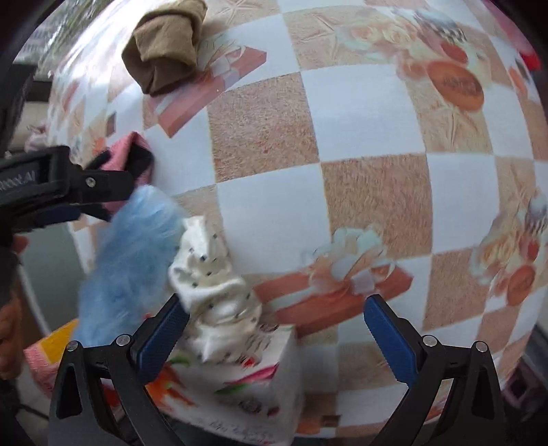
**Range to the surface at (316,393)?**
15.1 centimetres.

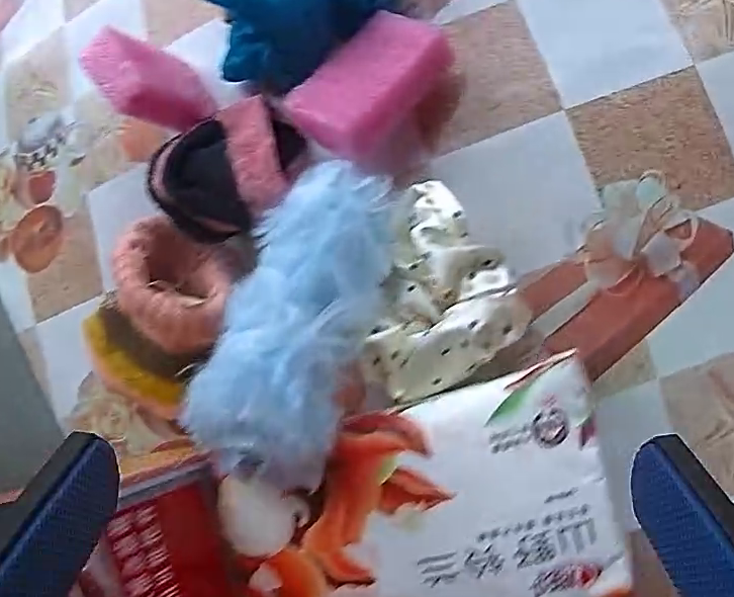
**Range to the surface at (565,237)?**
25.9 centimetres.

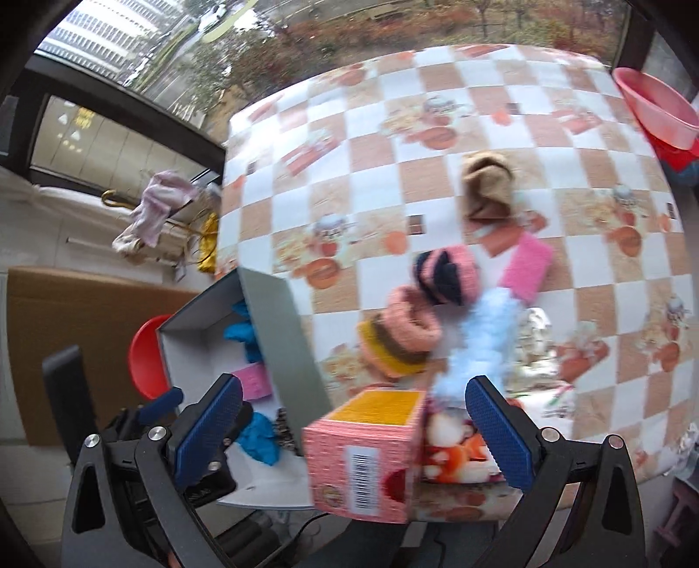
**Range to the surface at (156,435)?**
6.0 centimetres.

